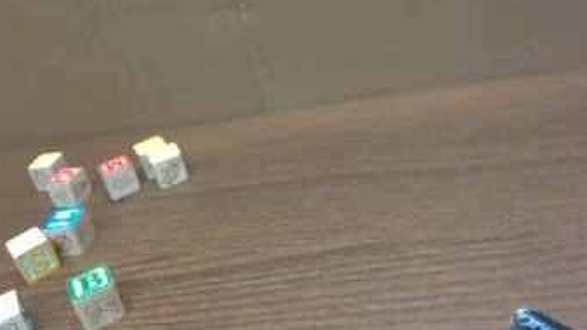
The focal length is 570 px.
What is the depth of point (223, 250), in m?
0.436
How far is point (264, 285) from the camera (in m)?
0.388
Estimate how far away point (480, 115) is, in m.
0.517
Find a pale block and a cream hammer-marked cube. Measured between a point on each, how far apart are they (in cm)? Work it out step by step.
Pale block: at (115, 169), depth ≈ 54.8 cm
Cream hammer-marked cube: at (30, 247), depth ≈ 46.0 cm
Offset in the image plane ≈ 7.8 cm
Depth offset = 54.8 - 46.0 = 8.8 cm
Total distance = √(offset in the image plane² + depth offset²) = √(7.8² + 8.8²) = 11.8 cm
